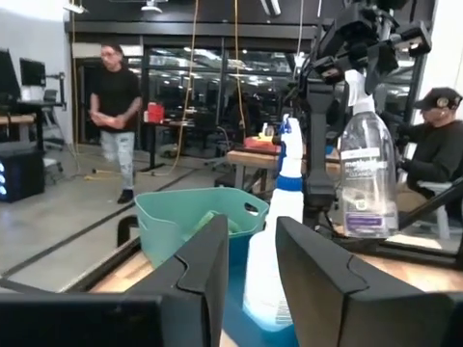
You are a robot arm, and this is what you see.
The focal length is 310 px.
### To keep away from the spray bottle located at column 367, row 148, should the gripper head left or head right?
left

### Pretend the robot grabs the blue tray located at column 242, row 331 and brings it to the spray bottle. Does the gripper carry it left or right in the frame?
right

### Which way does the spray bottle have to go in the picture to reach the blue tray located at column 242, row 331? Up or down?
down

